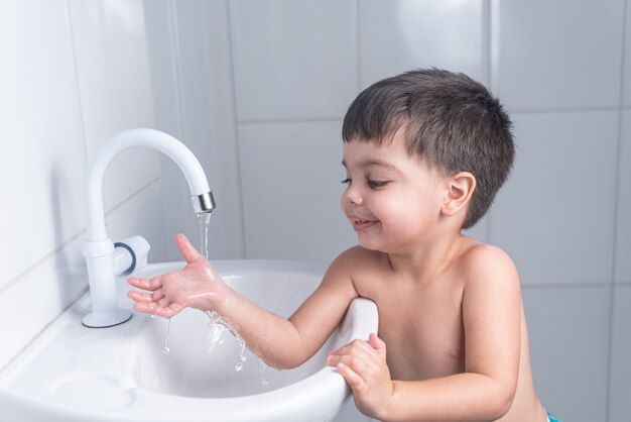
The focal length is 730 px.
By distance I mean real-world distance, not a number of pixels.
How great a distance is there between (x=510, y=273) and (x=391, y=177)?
0.67 ft

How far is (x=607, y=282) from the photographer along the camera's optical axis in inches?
61.2

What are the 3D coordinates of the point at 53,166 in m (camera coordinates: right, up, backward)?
(-0.29, 0.05, -0.81)

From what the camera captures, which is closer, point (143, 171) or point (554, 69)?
point (143, 171)

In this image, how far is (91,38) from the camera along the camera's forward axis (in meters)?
0.93

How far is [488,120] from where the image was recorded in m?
0.96

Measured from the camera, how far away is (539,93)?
4.78 ft

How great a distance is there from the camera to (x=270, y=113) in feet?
4.94

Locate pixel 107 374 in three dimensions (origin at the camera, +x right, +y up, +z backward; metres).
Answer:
(-0.20, -0.16, -0.70)

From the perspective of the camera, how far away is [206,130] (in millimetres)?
1488

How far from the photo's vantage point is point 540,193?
1.51m

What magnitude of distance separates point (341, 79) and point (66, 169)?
741mm

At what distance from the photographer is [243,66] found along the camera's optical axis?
4.86 ft

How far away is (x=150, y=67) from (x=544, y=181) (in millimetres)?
821

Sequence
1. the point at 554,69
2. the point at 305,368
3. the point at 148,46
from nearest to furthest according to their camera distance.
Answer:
the point at 305,368 < the point at 148,46 < the point at 554,69

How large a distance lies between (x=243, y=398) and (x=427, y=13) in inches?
39.9

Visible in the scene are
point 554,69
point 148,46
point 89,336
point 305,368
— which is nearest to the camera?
point 89,336

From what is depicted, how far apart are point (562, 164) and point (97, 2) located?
3.19 ft

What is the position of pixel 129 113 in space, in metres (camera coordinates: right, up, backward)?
(-0.27, 0.14, -1.07)

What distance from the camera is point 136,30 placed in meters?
1.13

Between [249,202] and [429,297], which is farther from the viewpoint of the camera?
[249,202]

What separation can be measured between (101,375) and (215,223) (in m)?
0.87
